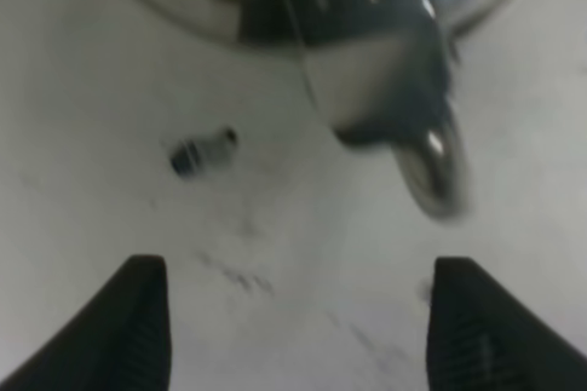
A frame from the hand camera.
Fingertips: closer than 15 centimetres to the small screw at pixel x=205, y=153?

Yes.

